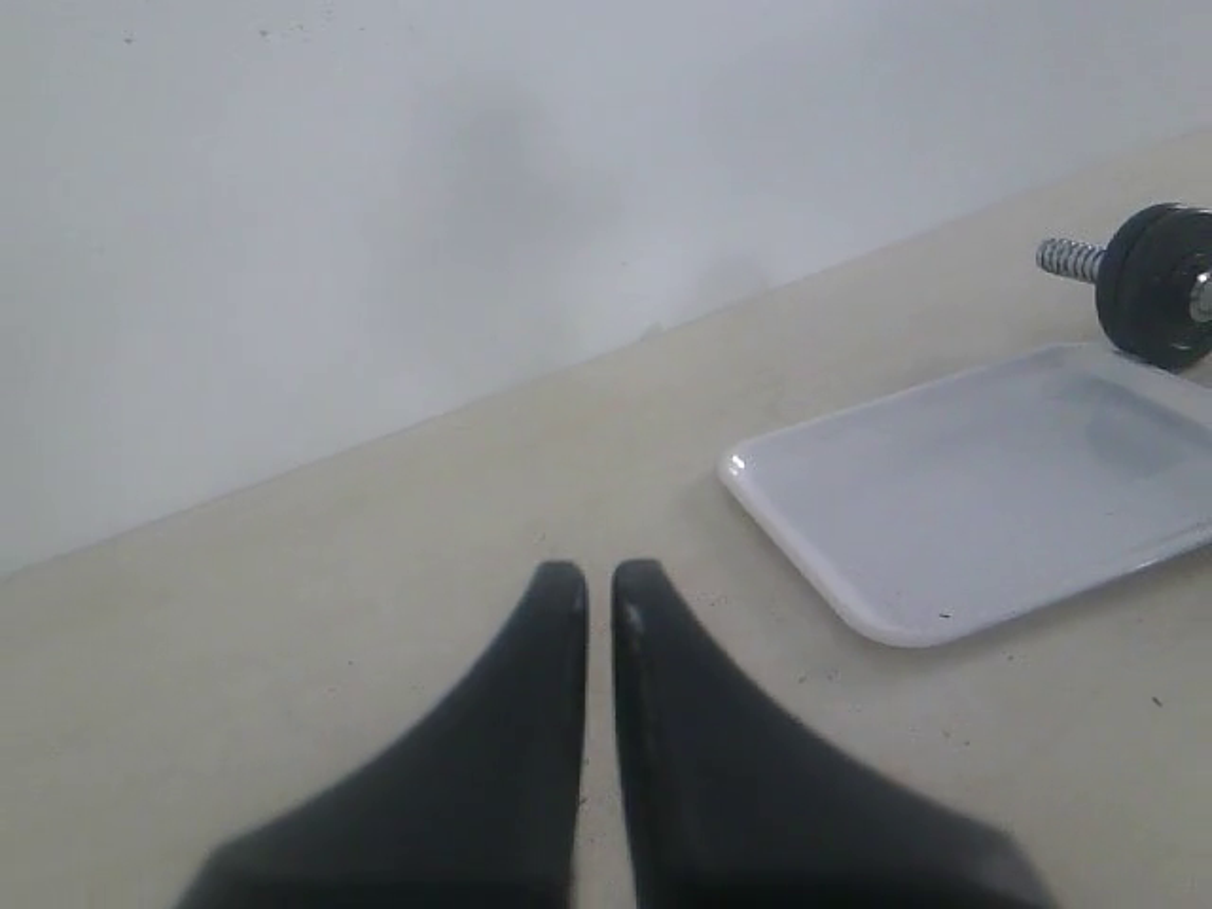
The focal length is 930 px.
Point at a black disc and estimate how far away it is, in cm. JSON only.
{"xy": [1171, 250], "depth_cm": 49.1}
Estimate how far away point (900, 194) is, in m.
0.795
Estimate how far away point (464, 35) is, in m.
0.583
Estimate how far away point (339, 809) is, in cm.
6.8
